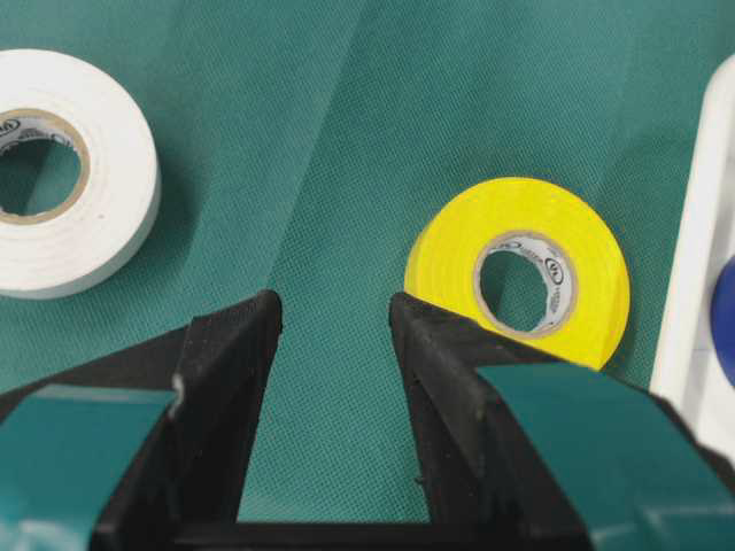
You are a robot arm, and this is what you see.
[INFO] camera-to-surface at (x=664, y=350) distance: 0.225 m
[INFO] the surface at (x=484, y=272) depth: 0.264 m
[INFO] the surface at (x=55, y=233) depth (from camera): 0.222 m
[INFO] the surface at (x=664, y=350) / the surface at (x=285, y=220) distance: 0.128 m
